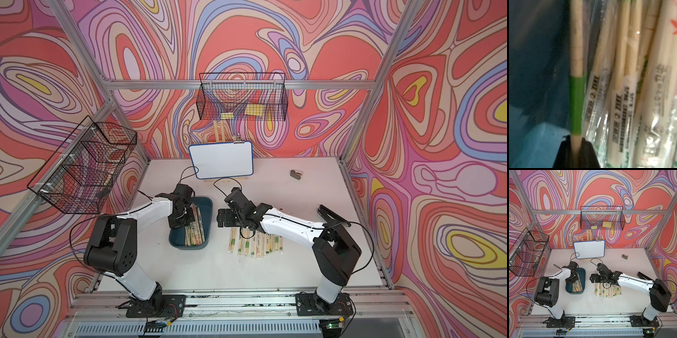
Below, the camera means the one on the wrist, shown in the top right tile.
| camera-nearest of the surface at 566,156 and the surface at 523,164 | the surface at 566,156 |
| the storage box at 513,9 depth from viewpoint | 8.3 centimeters |
| measured distance the storage box at 513,9 to the surface at 510,79 | 3.8 centimeters |
